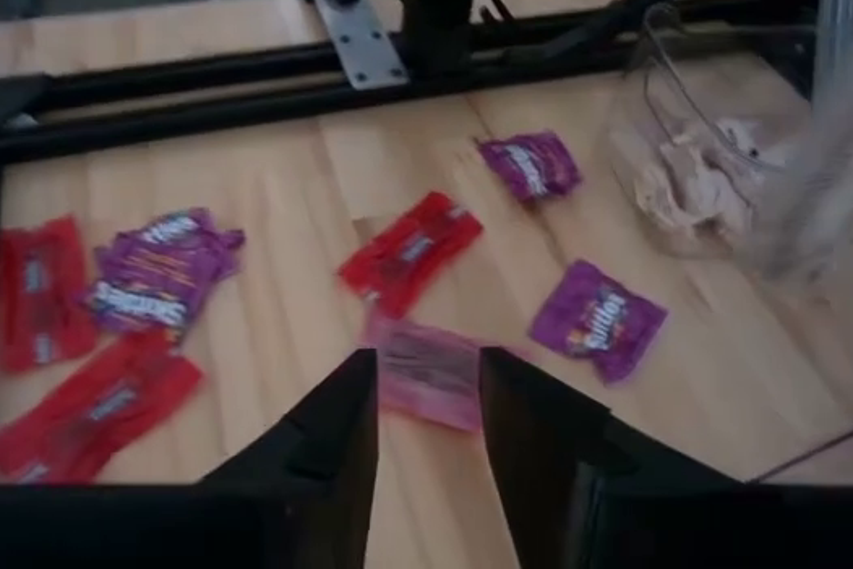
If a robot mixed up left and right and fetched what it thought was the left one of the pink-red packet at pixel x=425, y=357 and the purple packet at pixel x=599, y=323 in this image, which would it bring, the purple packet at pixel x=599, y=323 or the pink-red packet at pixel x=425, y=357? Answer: the purple packet
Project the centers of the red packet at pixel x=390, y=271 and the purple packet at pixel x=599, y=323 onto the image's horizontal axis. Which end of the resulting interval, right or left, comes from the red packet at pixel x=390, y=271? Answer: left
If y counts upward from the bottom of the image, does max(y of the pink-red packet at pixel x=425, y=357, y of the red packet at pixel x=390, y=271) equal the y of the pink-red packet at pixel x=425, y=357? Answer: no
